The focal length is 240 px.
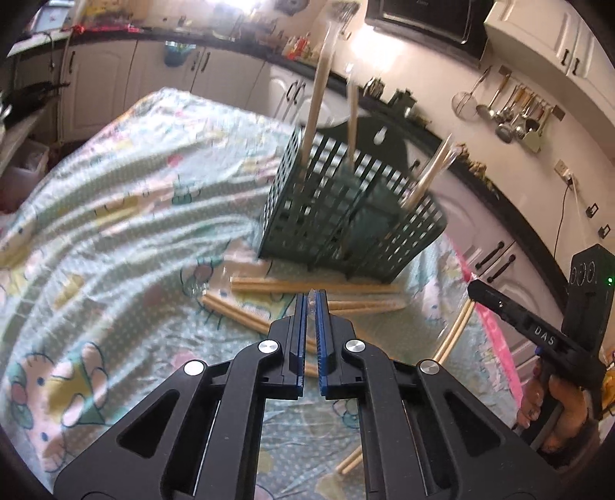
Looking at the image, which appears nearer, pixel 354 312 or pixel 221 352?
pixel 221 352

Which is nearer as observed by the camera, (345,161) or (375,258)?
(345,161)

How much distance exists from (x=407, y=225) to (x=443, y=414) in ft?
0.661

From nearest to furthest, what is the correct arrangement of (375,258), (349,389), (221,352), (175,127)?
(349,389) → (221,352) → (375,258) → (175,127)

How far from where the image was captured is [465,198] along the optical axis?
0.619 meters

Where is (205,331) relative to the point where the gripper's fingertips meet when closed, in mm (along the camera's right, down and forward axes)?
(-75, 29, 25)

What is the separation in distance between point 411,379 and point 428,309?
0.868ft

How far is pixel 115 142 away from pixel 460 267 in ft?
2.204

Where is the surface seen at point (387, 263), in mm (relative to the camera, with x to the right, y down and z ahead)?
(94, 22, 266)

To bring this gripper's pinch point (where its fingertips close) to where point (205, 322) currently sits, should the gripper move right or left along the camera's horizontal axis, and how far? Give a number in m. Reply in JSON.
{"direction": "left", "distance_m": 0.077}

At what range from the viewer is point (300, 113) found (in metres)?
1.064

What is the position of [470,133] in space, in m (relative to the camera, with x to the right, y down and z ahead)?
(0.867, -0.592, 0.938)

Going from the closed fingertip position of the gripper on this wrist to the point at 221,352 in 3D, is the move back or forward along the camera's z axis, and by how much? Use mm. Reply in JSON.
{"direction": "forward", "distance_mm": 20}

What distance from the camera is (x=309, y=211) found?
200mm

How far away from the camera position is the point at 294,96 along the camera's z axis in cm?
106.3

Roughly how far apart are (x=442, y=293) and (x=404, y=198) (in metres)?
0.192

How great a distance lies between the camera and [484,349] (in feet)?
0.945

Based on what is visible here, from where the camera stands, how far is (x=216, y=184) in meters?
0.269

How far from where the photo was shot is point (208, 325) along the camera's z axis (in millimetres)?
160

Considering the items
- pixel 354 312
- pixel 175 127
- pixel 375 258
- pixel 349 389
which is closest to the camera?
pixel 349 389

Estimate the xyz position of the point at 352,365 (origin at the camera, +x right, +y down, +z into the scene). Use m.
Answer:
(0.015, 0.041, 0.072)

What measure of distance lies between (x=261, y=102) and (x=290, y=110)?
29.3cm

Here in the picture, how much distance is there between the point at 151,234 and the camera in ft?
0.616

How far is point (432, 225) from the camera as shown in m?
0.226

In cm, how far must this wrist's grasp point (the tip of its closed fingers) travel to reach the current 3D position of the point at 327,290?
10.7

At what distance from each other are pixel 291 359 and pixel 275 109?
4.539 ft

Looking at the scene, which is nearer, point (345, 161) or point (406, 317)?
point (345, 161)
